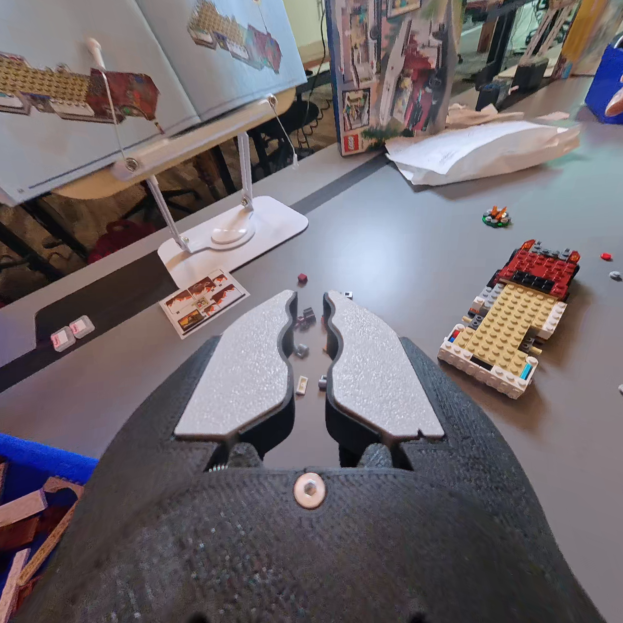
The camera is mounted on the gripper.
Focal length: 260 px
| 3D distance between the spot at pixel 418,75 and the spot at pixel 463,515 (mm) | 669 |
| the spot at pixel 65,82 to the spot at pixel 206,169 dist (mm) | 1592 |
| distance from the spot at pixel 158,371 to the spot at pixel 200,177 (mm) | 2862 |
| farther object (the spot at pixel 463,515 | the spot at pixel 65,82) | spot at pixel 65,82 |
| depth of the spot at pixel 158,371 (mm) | 286 |
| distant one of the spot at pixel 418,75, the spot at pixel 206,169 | spot at pixel 206,169 |
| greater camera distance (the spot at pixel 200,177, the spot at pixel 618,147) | spot at pixel 200,177 |
